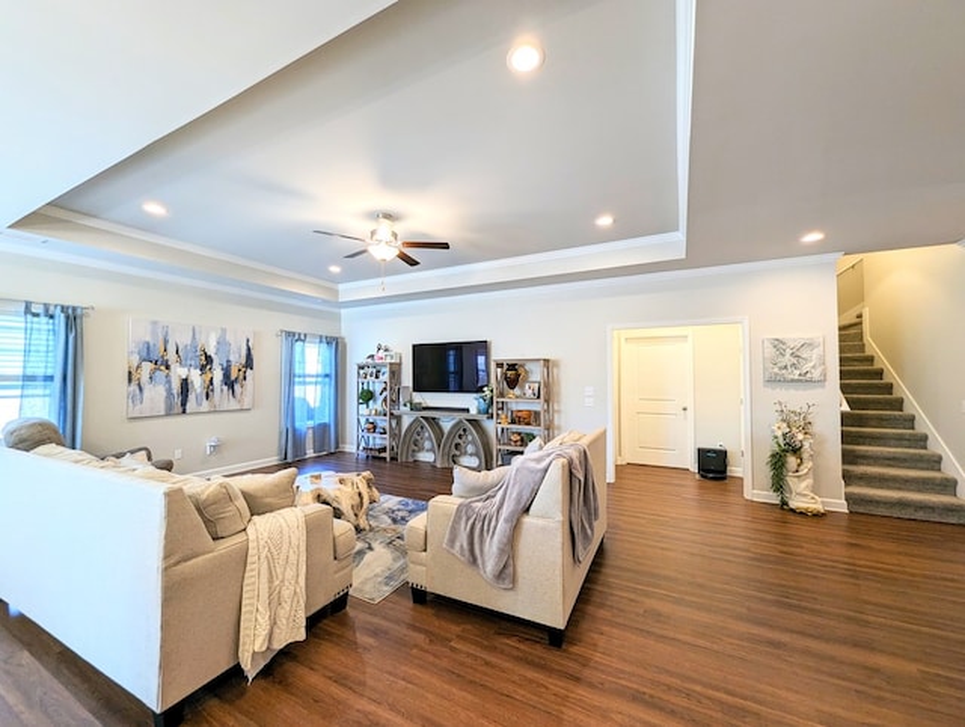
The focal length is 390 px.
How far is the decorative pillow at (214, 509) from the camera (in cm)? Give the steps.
Edge pixels: (206, 480), (236, 534)
Physical size ≈ 28.9 cm
Size in pixels = sqrt((236 - 206)^2 + (534 - 480)^2) = 62 px
Depth = focal length * physical size / size in pixels = 390 * 28.9 / 62 = 181.8 cm
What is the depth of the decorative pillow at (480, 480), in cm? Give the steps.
Edge pixels: (452, 472), (507, 472)
Physical size ≈ 34.1 cm
Size in pixels = 507 - 452 = 55 px
Depth = focal length * physical size / size in pixels = 390 * 34.1 / 55 = 241.8 cm
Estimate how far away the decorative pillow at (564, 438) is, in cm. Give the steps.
Edge pixels: (547, 442), (585, 436)
Physical size ≈ 29.9 cm
Size in pixels = sqrt((585 - 547)^2 + (442 - 436)^2) = 38 px
Depth = focal length * physical size / size in pixels = 390 * 29.9 / 38 = 306.9 cm
